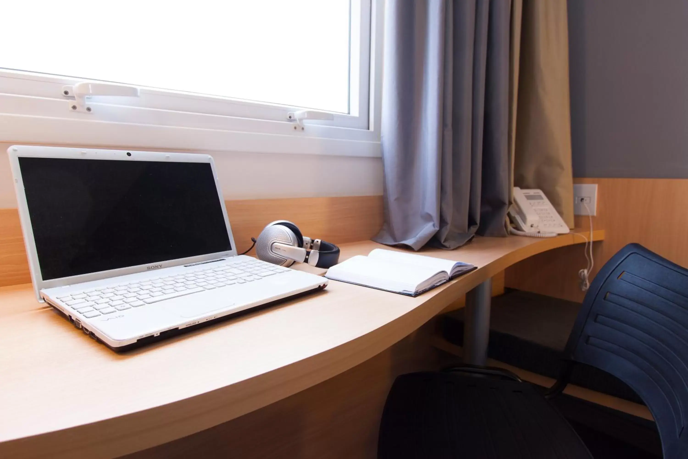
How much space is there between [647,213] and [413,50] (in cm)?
105

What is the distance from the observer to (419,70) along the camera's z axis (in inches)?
45.6

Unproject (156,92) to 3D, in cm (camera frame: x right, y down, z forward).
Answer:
(-42, -30, 87)

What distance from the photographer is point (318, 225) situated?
110 centimetres

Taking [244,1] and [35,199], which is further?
[244,1]

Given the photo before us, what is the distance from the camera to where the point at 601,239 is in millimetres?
1538

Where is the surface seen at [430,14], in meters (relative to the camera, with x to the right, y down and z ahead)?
(0.25, -0.62, 1.14)

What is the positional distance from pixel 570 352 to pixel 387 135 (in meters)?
0.77

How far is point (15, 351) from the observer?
423mm

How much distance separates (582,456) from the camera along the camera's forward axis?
0.68 meters

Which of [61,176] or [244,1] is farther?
[244,1]

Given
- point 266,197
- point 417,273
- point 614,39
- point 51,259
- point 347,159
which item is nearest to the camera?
point 51,259

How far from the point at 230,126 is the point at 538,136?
1.16 m

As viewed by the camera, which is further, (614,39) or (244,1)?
(614,39)

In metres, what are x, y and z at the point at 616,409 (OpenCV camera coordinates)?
(0.73, 0.48, 1.06)

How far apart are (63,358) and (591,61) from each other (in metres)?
1.87

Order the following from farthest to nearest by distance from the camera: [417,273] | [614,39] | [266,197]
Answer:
[614,39]
[266,197]
[417,273]

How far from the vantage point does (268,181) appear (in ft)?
3.42

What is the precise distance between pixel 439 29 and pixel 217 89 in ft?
2.12

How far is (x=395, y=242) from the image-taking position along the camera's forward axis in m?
1.19

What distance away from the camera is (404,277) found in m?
0.71

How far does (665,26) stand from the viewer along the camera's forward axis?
136 cm

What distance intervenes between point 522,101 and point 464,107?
18.8 inches
